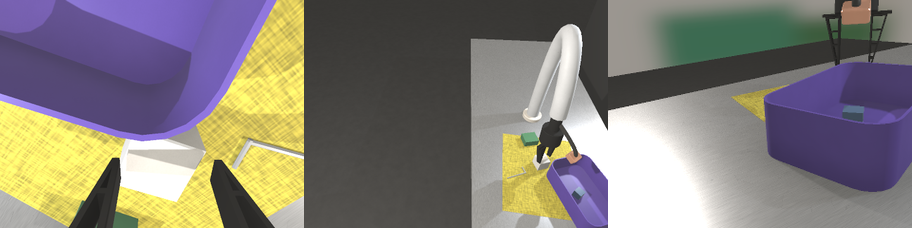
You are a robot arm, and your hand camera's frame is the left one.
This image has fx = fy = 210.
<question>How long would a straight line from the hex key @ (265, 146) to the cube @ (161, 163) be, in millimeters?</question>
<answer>100 mm</answer>
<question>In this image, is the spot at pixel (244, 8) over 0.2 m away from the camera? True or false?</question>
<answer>false</answer>
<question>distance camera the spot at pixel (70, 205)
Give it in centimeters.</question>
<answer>21.3 cm</answer>
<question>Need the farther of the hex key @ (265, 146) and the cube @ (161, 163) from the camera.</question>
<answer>the hex key</answer>
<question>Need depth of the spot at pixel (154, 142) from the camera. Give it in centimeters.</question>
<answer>12.5 cm</answer>
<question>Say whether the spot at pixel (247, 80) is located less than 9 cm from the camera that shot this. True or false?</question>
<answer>false</answer>
